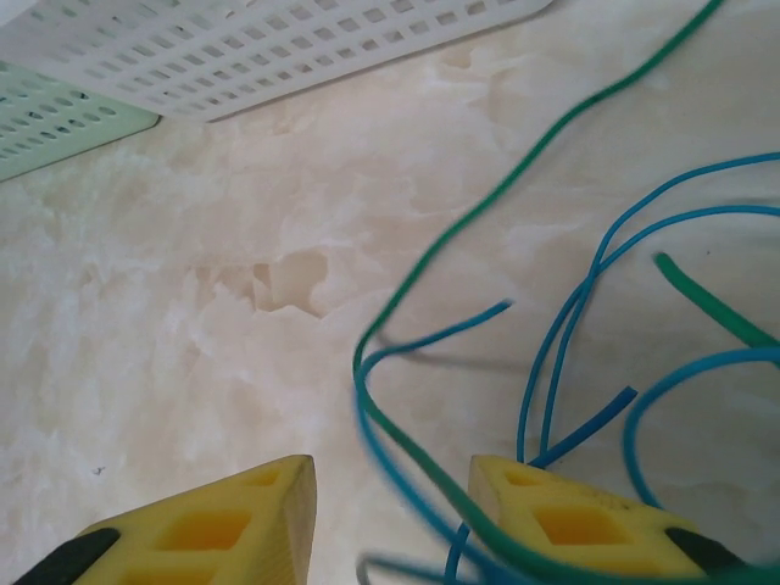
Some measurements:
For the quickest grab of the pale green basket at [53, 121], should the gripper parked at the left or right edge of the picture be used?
Left
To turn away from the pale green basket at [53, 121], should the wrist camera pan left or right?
Right
